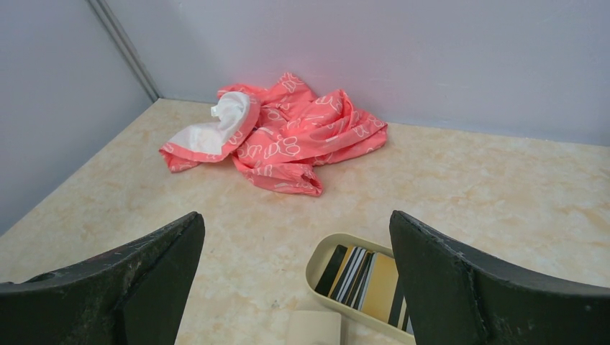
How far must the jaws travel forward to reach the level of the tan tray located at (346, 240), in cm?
14.2
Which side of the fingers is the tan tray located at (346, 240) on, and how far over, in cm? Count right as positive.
6.5
